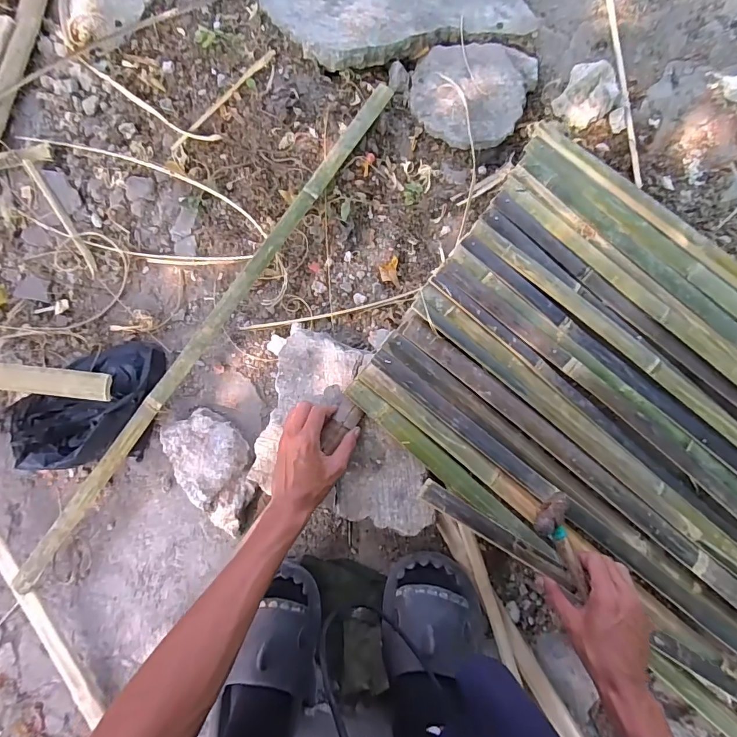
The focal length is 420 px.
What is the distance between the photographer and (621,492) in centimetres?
58.1

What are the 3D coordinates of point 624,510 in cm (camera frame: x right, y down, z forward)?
(35.0, 19.4, 57.3)

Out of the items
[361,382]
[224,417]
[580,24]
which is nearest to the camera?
[361,382]

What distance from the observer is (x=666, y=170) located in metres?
0.73

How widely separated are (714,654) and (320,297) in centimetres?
74.5

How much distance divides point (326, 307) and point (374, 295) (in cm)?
7.9

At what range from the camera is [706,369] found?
63.0 cm

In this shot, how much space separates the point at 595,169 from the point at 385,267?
0.38 m

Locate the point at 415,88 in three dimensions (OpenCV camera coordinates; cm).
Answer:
(8.0, -48.2, 72.2)

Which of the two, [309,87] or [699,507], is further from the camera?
[309,87]

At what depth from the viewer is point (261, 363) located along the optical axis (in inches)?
26.72

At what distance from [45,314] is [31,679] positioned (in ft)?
1.84

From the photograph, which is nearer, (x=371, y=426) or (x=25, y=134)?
(x=371, y=426)

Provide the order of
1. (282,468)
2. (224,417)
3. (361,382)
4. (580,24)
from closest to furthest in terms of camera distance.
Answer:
1. (282,468)
2. (361,382)
3. (224,417)
4. (580,24)

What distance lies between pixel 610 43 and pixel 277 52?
0.62 m

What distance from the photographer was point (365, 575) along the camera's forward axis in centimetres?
62.8

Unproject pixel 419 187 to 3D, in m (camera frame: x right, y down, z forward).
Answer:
(0.085, -0.300, 0.695)

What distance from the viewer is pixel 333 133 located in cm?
67.9

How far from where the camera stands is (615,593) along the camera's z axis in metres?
0.47

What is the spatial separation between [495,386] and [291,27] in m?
0.67

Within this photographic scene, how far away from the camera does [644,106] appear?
75.8 centimetres

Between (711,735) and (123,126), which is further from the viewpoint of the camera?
(123,126)

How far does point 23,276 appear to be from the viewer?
694 mm
